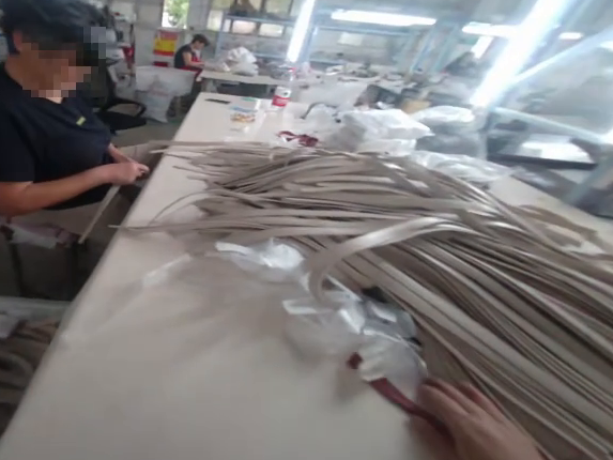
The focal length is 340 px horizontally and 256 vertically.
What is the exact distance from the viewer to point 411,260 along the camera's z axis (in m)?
0.62

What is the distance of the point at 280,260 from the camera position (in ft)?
1.79

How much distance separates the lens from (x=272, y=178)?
744 millimetres

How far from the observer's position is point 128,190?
38.83 inches

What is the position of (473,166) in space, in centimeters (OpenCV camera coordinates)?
(54.6, -30.4, 135.4)

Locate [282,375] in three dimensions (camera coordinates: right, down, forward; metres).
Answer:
(-0.036, 0.219, 0.452)

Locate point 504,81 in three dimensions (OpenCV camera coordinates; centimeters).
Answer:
(79.5, -83.0, 157.7)

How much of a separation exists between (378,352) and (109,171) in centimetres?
71.5

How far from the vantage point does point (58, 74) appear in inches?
24.87

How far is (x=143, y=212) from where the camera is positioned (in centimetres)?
64.2

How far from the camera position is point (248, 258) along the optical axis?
535mm

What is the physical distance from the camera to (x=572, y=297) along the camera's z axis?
65.9 cm

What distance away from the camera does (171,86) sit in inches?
140.74

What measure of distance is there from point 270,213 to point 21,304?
752 mm

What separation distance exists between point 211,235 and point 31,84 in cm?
60.8
